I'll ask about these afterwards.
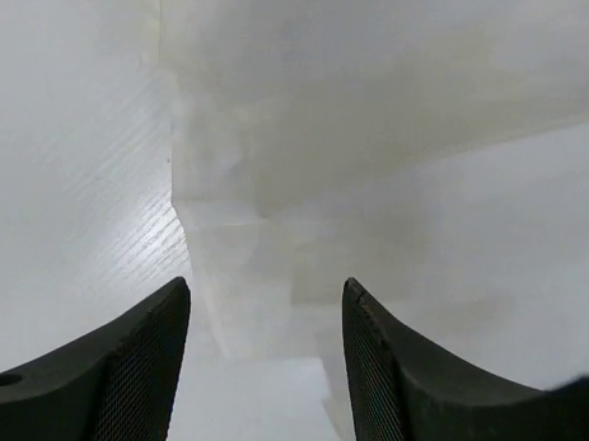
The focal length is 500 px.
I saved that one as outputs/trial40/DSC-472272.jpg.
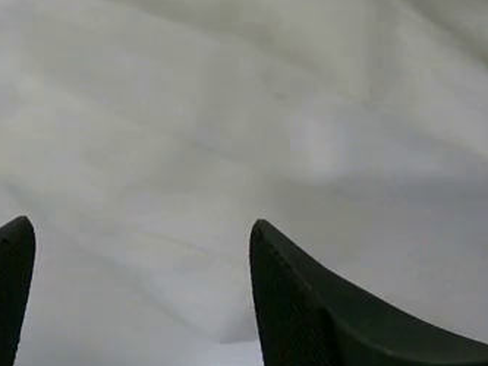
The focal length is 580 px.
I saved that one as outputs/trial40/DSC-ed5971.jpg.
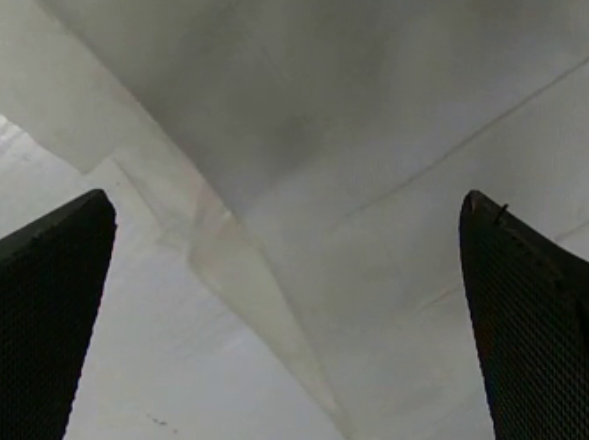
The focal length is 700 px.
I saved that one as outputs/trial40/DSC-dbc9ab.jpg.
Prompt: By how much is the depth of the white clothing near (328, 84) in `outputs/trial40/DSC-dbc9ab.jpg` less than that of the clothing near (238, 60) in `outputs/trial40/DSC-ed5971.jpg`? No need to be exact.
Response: 6 cm

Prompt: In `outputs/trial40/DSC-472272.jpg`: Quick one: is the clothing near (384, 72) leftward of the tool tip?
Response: nope

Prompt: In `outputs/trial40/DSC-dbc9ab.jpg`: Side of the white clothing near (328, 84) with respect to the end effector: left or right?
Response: right

